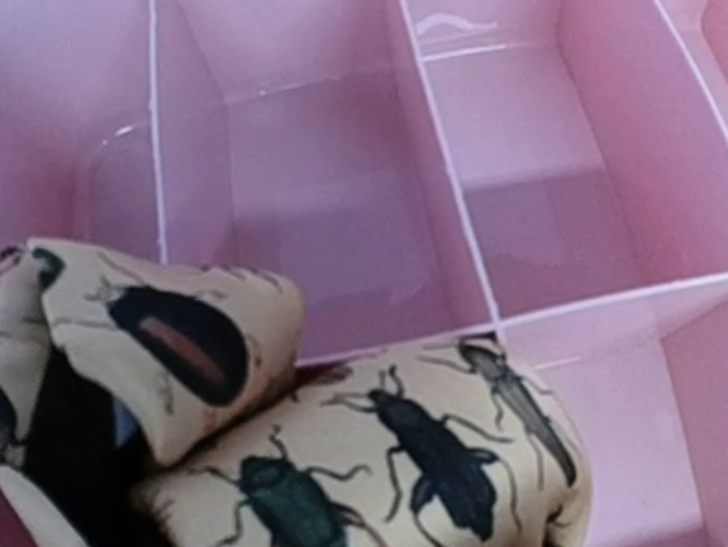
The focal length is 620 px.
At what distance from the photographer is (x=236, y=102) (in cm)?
20.4

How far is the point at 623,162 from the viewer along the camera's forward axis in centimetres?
17.1

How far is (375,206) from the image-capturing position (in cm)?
18.8

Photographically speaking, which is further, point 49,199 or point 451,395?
point 49,199

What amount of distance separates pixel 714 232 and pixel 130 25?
0.543ft

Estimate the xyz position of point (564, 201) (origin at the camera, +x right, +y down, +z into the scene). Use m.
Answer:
(0.062, -0.022, 0.184)

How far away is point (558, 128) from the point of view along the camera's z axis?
19.2 centimetres

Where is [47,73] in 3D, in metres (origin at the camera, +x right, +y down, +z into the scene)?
(-0.098, -0.062, 0.169)

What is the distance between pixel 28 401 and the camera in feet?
0.21

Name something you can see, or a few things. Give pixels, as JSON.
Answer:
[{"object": "tan beetle-print tie", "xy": [332, 496]}]

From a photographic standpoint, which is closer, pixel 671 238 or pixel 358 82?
pixel 671 238

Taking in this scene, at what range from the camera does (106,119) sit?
0.20 metres

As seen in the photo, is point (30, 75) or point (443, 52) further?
point (443, 52)

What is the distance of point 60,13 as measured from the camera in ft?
0.50

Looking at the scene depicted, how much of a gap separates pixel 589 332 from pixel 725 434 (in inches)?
1.83

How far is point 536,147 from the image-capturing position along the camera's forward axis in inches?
7.53

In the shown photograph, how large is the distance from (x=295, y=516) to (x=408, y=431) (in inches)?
0.78

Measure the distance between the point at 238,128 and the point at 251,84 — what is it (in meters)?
0.02
